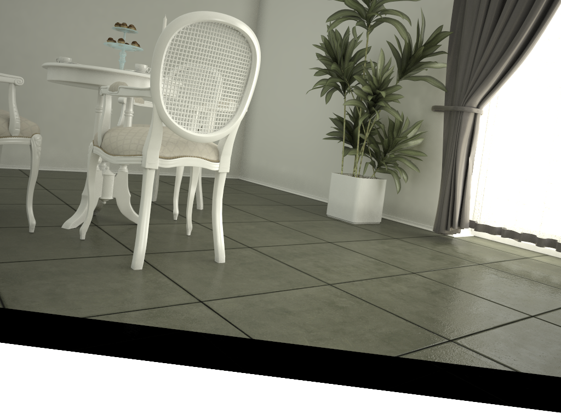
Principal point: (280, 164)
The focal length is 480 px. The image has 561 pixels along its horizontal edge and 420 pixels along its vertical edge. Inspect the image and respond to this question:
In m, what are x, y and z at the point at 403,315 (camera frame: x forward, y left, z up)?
(1.79, -0.46, -0.56)

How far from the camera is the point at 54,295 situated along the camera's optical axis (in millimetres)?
1587

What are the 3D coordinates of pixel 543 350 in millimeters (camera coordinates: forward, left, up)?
(1613, -878, -623)

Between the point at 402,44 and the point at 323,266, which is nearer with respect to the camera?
the point at 323,266

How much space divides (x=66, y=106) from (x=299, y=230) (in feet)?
9.39

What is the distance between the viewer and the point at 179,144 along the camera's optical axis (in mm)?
2046

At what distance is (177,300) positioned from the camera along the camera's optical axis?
1673mm

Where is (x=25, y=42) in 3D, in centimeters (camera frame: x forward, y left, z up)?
(441, 233, 112)

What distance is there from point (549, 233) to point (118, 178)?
2.66 m

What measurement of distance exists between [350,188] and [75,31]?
3062 millimetres

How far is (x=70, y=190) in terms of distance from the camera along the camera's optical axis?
12.0ft

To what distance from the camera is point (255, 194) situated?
15.3 ft

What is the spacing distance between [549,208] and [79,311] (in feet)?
9.10

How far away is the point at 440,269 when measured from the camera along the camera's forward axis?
2569 mm

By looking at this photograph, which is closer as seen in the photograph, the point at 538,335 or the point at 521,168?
the point at 538,335

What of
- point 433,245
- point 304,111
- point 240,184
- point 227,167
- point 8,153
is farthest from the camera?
point 240,184

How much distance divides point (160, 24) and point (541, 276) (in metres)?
4.25

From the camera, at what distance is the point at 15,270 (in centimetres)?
177

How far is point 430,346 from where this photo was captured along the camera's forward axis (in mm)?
1534

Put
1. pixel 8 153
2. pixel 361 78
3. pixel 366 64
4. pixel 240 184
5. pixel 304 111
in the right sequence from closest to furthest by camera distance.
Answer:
1. pixel 361 78
2. pixel 366 64
3. pixel 8 153
4. pixel 304 111
5. pixel 240 184

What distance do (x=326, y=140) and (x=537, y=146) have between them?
2051mm

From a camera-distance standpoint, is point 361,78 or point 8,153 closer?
point 361,78

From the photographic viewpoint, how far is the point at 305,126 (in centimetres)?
507
